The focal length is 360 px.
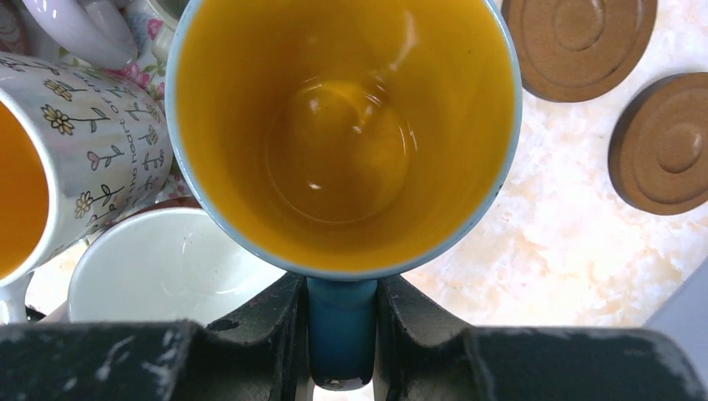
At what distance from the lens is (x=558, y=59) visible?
25.0cm

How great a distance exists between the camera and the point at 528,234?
11.39 inches

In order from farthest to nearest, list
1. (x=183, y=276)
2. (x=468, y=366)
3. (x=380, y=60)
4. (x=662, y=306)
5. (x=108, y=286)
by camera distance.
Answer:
1. (x=662, y=306)
2. (x=183, y=276)
3. (x=108, y=286)
4. (x=380, y=60)
5. (x=468, y=366)

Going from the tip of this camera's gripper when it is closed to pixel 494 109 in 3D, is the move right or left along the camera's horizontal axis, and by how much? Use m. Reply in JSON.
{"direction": "right", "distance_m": 0.040}

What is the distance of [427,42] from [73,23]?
147 millimetres

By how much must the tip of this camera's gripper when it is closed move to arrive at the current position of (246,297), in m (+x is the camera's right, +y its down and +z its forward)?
(-0.072, 0.047, 0.107)

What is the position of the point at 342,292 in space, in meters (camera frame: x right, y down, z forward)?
(-0.003, 0.025, 0.100)

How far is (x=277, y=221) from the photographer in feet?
0.37

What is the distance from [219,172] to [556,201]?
0.27 m

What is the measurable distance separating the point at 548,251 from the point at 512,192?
0.06 m

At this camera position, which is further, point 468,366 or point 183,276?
point 183,276

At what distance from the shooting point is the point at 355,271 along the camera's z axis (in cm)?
8.5

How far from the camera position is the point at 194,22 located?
0.272ft

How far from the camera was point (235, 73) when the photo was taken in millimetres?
104

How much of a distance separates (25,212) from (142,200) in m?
0.07

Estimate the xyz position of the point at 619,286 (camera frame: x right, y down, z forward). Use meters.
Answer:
(0.234, 0.074, 0.315)

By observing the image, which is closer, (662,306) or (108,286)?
(108,286)

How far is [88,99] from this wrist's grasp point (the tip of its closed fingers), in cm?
12.6

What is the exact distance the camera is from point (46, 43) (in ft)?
0.65

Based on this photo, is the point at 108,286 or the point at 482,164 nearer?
the point at 482,164

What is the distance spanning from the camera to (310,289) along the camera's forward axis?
10.1 cm

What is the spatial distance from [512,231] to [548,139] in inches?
2.96

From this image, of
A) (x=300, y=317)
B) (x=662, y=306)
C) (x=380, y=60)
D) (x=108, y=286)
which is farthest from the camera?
(x=662, y=306)

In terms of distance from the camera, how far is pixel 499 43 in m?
0.09

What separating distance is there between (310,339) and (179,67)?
0.08 metres

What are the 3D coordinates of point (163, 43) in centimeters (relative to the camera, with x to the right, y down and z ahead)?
(-11.5, -9.5, 21.4)

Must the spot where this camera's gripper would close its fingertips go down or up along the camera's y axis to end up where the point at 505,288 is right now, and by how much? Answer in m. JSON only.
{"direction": "down", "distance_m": 0.051}
